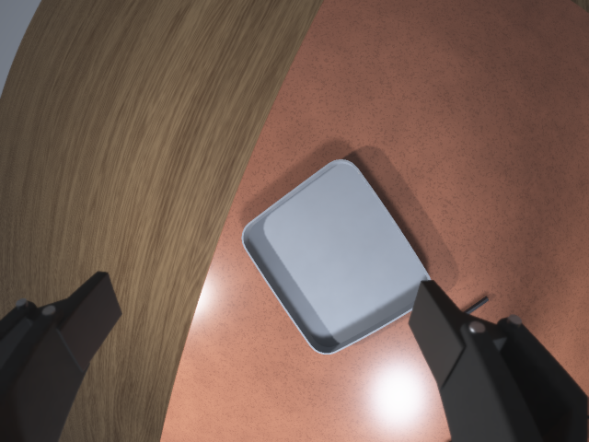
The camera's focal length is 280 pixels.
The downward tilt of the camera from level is 74°.
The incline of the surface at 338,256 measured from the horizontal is 0°.
